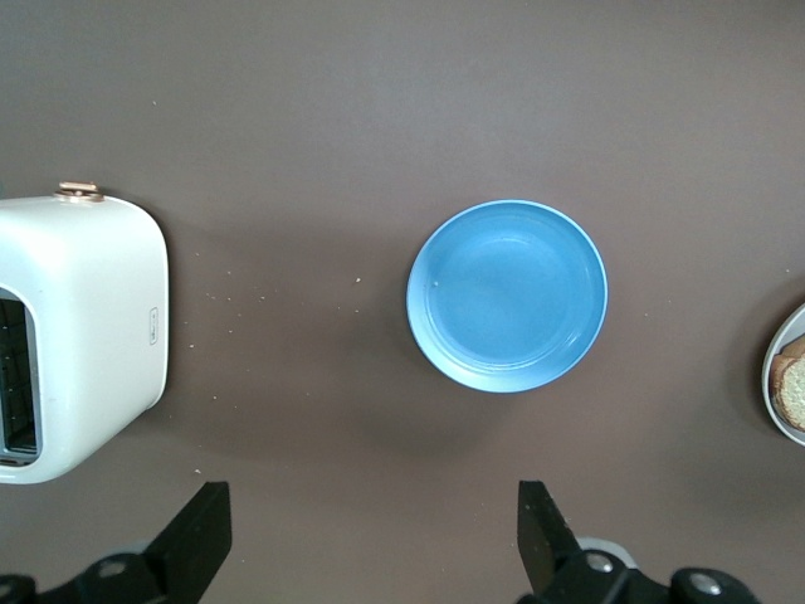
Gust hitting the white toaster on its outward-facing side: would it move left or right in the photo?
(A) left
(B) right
B
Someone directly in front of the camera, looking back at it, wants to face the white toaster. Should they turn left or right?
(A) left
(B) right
B
